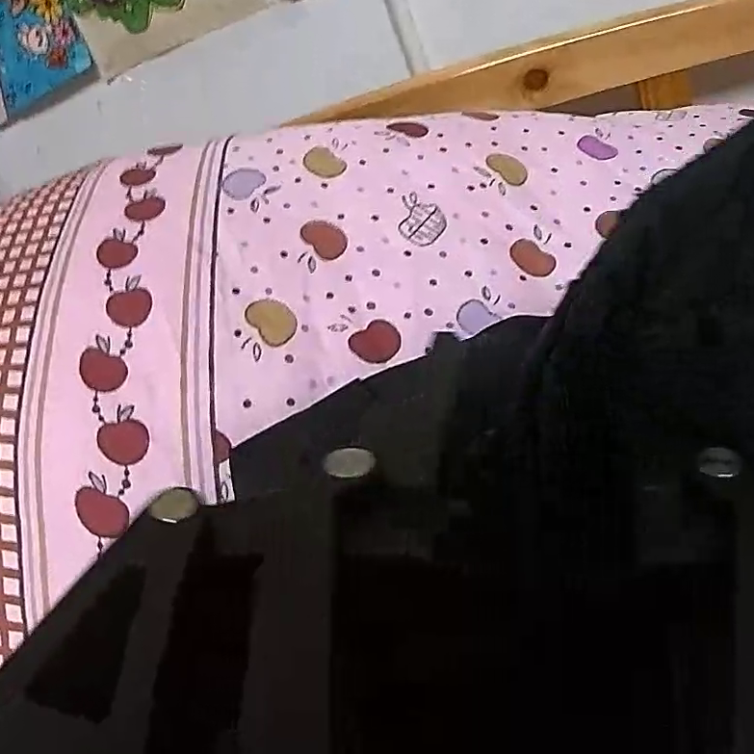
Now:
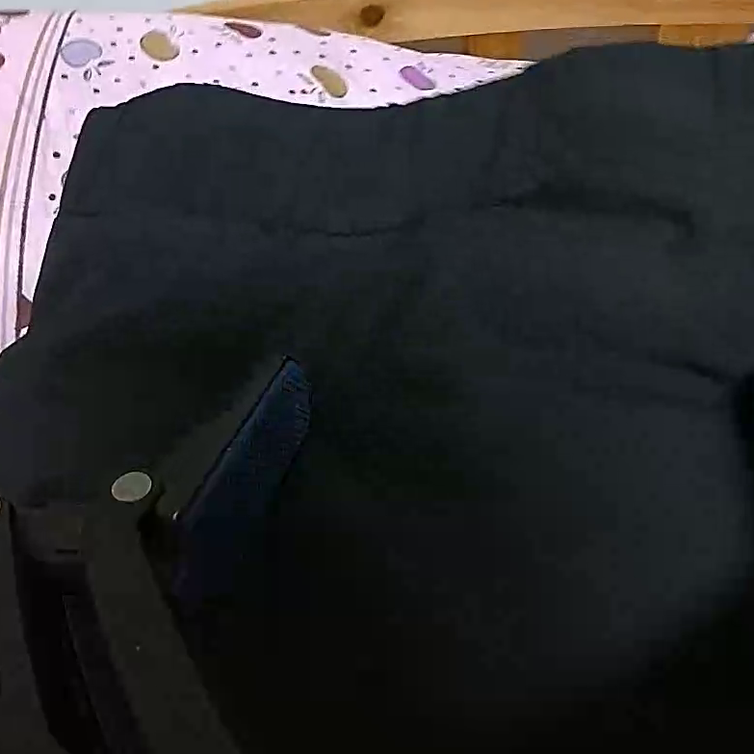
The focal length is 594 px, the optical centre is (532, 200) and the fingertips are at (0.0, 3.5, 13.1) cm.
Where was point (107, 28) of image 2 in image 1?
[266, 152]
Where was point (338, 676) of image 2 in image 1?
out of view
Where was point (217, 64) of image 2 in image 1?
[387, 171]
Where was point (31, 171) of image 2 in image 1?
[211, 311]
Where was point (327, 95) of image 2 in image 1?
[507, 185]
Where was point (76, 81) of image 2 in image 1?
[244, 213]
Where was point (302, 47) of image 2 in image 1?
[473, 138]
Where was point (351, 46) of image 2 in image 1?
[523, 125]
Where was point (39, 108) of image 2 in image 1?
[210, 246]
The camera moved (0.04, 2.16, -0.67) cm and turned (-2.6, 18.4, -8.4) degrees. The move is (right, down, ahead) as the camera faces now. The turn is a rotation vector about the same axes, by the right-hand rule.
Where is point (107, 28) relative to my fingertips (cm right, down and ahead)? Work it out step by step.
Match in image 1: (266, 152)
Lens distortion: too large to triangulate
Depth by eye ≈ 21.1 cm
Right of the camera ≈ -19.4 cm
Down from the camera ≈ -7.8 cm
Offset = (right, down, depth) − fingertips = (-19.4, -7.8, 21.1) − (0.0, 3.5, 13.1) = (-19.4, -11.3, 8.0) cm
Between the fingers? no
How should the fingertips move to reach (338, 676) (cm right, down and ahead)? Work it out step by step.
Match in image 1: out of view, so can't triangulate
Depth by eye ≈ 6.9 cm
Right of the camera ≈ -3.2 cm
Down from the camera ≈ 7.7 cm
Offset = (right, down, depth) − fingertips = (-3.2, 7.7, 6.9) − (0.0, 3.5, 13.1) = (-3.2, 4.2, -6.2) cm
Between the fingers? no
